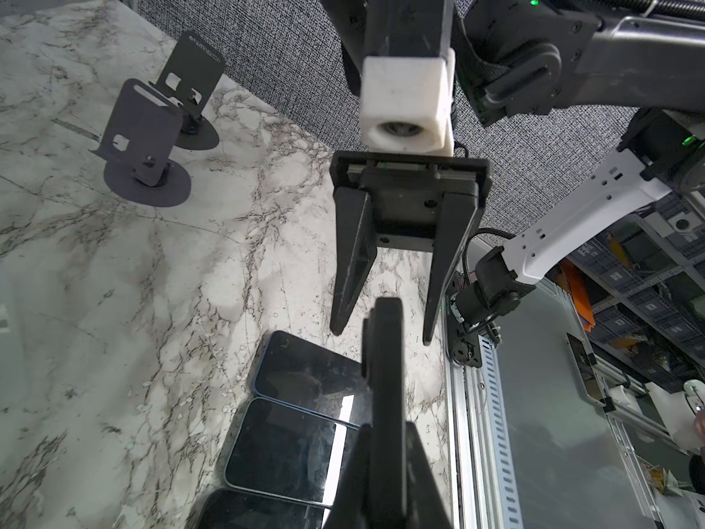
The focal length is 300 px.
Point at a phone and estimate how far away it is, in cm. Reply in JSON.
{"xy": [288, 458], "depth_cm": 28.4}
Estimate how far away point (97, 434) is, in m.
0.227
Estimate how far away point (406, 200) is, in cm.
18.4
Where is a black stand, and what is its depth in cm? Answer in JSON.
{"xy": [144, 177], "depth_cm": 31.5}
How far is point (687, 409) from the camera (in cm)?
78.0
